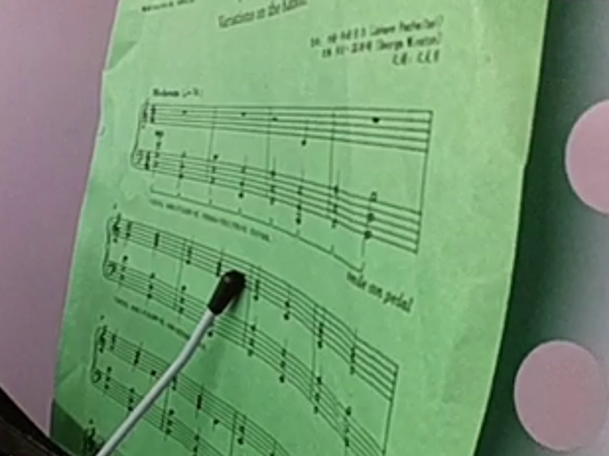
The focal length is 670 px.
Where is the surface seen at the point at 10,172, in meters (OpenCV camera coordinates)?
(-0.325, -0.064, 0.696)

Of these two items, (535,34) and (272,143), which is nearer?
(535,34)

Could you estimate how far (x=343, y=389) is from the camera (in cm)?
13.7

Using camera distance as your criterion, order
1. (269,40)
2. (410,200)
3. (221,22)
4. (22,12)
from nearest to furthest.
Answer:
(410,200) < (269,40) < (221,22) < (22,12)

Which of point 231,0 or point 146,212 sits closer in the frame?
point 231,0

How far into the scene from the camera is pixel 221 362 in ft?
0.62

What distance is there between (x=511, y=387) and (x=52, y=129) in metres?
0.69

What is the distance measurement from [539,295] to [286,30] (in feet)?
0.30

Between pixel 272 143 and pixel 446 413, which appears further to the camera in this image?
pixel 272 143

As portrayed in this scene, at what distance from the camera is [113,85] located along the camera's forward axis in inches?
9.62

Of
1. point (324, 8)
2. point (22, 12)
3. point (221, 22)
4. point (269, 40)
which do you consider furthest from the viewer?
point (22, 12)

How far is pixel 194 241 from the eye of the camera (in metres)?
0.20

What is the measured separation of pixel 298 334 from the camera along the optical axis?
0.16 meters

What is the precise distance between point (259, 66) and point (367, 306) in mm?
78

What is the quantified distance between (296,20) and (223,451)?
0.394 ft

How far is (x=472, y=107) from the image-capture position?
11.0 centimetres

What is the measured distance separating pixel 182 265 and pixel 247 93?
0.191ft

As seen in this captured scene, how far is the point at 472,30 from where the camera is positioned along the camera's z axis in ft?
0.36

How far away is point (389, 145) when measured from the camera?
0.13 meters

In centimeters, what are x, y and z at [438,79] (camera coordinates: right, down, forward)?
(2.4, -2.7, 11.8)

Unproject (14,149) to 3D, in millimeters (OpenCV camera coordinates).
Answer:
(-319, -90, 693)

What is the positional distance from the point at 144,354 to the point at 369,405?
113 mm

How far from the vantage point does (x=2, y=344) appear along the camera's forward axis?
72.5 centimetres
